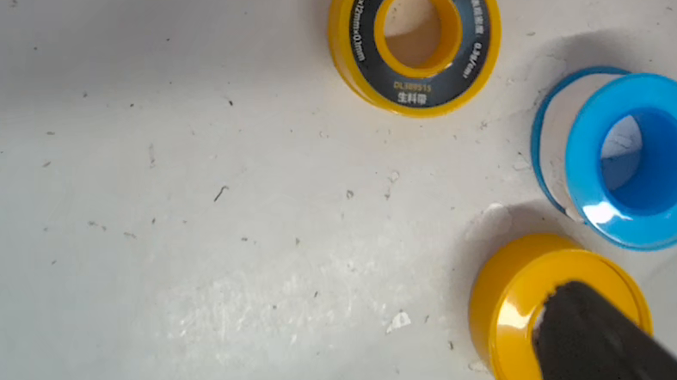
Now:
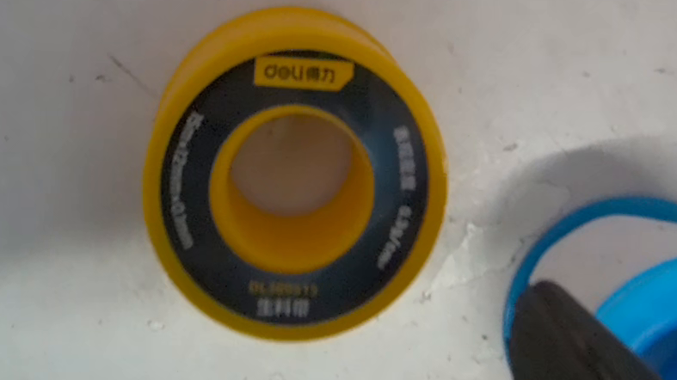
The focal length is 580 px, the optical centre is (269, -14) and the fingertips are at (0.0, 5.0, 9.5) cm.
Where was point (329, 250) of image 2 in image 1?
[436, 68]
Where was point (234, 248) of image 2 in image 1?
[387, 62]
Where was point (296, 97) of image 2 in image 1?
out of view
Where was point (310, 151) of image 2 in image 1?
[417, 27]
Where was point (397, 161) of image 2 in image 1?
[473, 17]
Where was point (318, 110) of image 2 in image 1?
out of view
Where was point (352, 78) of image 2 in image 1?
out of view
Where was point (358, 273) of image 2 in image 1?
[453, 80]
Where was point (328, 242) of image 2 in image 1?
[435, 64]
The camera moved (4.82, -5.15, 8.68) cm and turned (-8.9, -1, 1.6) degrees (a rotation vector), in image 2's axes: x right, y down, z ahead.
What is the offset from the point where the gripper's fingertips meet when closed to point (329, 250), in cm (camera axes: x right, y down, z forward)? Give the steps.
In image 1: (436, 68)
Lens distortion: small
With the camera's turn undone = (436, 68) rotated by (8.9, 1, -1.6) degrees = (446, -27)
Disparity in y = -27 - 250 = -277 px
Pixels from centre = -27 - (-14) = -13 px
Depth = (focal length × move down - pixels from centre × move ahead) / disparity = (580 × (-5.15) - (-13) × 8.68) / (-277) = (-2987 - (-112.84)) / (-277) = -2874.16 / (-277) = 10.4 cm
Right of the camera ≈ 1.1 cm
Down from the camera ≈ 4.4 cm
From the fingertips = (right, down, depth) - fingertips = (1.1, 4.4, 10.4) - (0.0, 5.0, 9.5) = (1.1, -0.6, 0.9) cm
Between the fingers? maybe
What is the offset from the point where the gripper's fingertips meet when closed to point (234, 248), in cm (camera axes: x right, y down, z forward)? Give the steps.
In image 1: (387, 62)
Lens distortion: small
With the camera's turn undone = (387, 62) rotated by (8.9, 1, -1.6) degrees = (397, -32)
Disparity in y = -32 - 248 = -280 px
Pixels from centre = -32 - (-14) = -18 px
Depth = (focal length × move down - pixels from centre × move ahead) / disparity = (580 × (-5.15) - (-18) × 8.68) / (-280) = (-2987 - (-156.24)) / (-280) = -2830.76 / (-280) = 10.1 cm
Right of the camera ≈ -0.6 cm
Down from the camera ≈ 4.3 cm
From the fingertips = (right, down, depth) - fingertips = (-0.6, 4.3, 10.1) - (0.0, 5.0, 9.5) = (-0.6, -0.7, 0.6) cm
Between the fingers? maybe
